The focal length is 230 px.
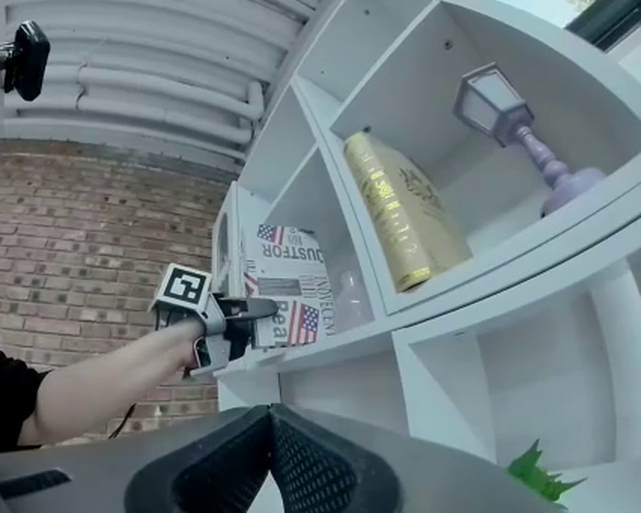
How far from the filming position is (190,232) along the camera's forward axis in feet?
3.335

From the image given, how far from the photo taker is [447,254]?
0.244 metres

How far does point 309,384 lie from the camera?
2.400ft

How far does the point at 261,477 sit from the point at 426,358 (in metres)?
0.192

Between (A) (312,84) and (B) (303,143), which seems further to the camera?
(B) (303,143)

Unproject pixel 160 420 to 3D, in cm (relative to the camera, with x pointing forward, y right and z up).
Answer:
(54.5, -54.8, -57.7)

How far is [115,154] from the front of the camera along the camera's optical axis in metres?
0.950

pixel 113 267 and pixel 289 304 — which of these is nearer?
pixel 289 304

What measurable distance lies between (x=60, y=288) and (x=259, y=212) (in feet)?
2.765

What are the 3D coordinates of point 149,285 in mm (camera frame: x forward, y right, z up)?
(769, -700, -101)

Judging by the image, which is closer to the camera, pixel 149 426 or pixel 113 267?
pixel 149 426

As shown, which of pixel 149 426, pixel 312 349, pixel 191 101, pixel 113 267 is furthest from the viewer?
pixel 191 101

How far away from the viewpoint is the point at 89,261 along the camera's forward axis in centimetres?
64.2

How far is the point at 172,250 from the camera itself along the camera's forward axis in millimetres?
909

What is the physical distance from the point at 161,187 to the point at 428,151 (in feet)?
4.028

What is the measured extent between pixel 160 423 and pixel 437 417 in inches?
34.35

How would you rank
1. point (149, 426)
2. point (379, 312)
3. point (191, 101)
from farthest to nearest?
1. point (191, 101)
2. point (149, 426)
3. point (379, 312)

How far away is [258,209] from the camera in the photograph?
787 mm

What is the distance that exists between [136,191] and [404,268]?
4.211 ft

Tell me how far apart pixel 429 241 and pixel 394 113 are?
0.256 meters

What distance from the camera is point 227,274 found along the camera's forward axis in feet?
2.207

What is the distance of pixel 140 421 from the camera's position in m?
0.501

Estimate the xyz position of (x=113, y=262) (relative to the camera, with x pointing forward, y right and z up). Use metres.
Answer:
(0.708, -0.846, 0.005)
